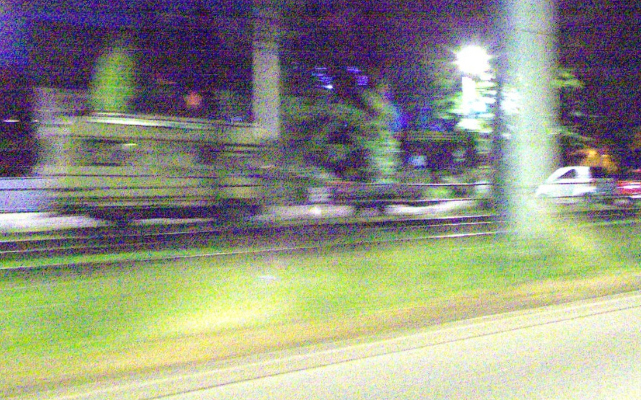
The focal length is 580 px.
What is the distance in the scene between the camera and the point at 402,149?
114 ft

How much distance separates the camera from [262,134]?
1465 centimetres

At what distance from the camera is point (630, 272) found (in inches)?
246

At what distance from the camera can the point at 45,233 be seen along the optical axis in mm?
11183

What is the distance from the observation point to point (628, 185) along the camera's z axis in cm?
2019

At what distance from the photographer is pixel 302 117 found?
21996 millimetres

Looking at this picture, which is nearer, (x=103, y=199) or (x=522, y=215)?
(x=522, y=215)

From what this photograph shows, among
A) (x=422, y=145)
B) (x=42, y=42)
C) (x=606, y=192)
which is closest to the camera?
(x=606, y=192)

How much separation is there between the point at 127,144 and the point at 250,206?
3095 millimetres

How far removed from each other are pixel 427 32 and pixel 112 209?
10.6 meters

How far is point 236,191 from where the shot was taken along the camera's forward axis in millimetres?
15116

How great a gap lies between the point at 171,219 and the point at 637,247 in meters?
10.2

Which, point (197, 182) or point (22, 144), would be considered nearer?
point (197, 182)

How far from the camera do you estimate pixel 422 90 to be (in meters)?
32.8

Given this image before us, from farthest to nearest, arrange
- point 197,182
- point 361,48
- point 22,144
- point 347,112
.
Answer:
1. point 22,144
2. point 361,48
3. point 347,112
4. point 197,182

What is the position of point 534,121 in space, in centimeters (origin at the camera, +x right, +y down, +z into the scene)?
(253, -88, 654)

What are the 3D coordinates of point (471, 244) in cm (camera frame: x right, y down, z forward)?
(162, 46, 610)

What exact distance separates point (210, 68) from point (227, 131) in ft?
66.3

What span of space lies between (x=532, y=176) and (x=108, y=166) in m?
10.0

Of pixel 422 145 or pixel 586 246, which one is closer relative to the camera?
pixel 586 246

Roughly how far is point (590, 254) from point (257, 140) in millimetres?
9944

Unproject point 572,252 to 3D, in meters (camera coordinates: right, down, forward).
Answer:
(3.01, 0.61, 6.67)

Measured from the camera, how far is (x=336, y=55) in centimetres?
2817
